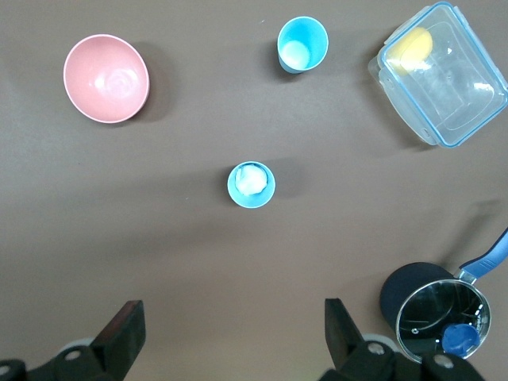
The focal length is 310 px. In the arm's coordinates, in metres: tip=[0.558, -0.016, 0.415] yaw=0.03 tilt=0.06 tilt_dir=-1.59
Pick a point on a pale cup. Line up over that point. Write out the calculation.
Pale cup: at (252, 185)
Going straight down, the gripper lands at: (248, 185)
Offset right in the image: about 0.006 m
Offset up in the image: about 0.001 m
Image right, in the arm's axes = (cos(yaw), sin(yaw)) = (cos(0.03), sin(0.03)) = (1.000, 0.030)
Image up, in the arm's axes = (-sin(yaw), cos(yaw)) = (-0.030, 1.000)
Move = offset right * image right + offset up * image up = 0.006 * (1.000, 0.030) + 0.001 * (-0.030, 1.000) = (0.006, 0.001) m
New position = tip + move = (0.558, -0.016) + (0.006, 0.001) = (0.564, -0.015) m
Distance to move = sqrt(0.006^2 + 0.001^2) = 0.006 m
Already lined up (within 0.02 m)? 0.006 < 0.02, so yes
